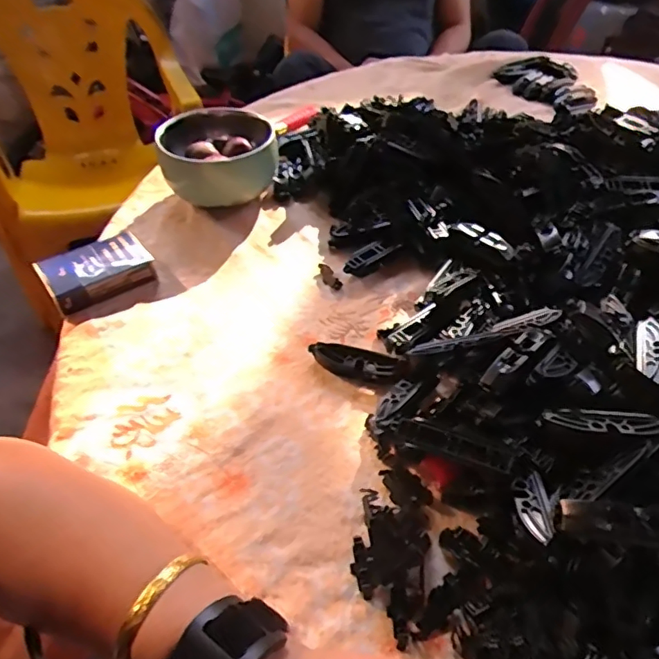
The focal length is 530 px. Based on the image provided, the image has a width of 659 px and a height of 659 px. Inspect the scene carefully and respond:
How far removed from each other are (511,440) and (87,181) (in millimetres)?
1516

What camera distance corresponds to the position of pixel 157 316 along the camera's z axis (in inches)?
17.98

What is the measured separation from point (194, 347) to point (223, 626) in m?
0.231

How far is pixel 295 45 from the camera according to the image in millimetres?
1350

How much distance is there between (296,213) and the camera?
565mm

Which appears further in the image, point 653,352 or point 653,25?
point 653,25

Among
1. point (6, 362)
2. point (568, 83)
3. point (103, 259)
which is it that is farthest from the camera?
point (6, 362)

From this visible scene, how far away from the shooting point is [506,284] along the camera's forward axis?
46.7cm

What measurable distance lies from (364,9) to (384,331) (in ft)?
3.912

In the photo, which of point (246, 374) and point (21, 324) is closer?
point (246, 374)

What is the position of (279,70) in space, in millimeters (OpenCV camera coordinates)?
(-100, -518, 1064)

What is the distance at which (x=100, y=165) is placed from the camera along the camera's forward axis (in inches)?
61.99

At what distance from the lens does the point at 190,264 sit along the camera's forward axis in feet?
1.661

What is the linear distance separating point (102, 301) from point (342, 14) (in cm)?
116.4

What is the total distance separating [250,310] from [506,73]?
626 millimetres

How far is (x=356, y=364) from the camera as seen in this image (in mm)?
408

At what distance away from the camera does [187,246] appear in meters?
0.523

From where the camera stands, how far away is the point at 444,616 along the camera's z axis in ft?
0.965

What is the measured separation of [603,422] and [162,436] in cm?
28.7

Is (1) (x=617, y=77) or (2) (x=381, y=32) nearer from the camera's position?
(1) (x=617, y=77)

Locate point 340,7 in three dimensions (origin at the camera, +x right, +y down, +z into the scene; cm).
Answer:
(2.6, -79.1, 130.8)

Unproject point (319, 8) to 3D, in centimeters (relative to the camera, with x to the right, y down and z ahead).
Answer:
(-2.5, -78.4, 130.3)

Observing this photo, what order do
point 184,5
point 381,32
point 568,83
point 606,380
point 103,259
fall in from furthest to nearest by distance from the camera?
point 184,5 > point 381,32 > point 568,83 > point 103,259 > point 606,380
